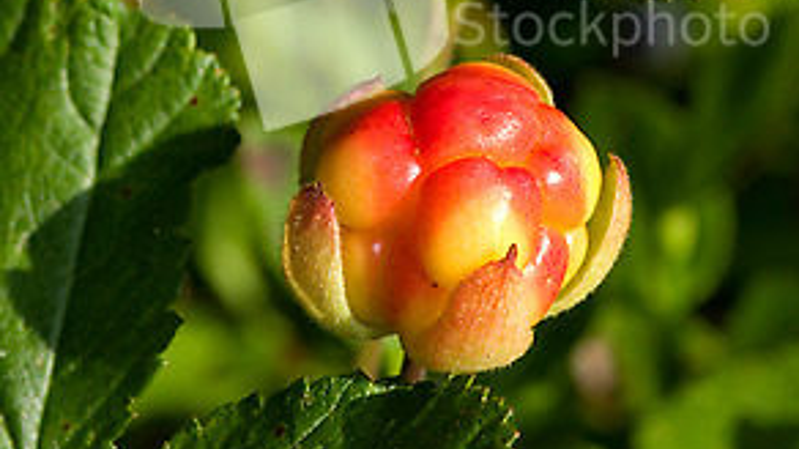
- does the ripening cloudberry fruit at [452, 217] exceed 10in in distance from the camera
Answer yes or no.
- No.
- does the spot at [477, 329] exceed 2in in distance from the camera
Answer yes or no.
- Yes.
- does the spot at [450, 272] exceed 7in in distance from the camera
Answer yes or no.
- No.
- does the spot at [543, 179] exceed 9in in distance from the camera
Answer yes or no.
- No.
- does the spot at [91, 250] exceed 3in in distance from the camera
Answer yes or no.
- Yes.
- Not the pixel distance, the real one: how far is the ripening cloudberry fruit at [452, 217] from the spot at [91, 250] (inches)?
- 1.2in.
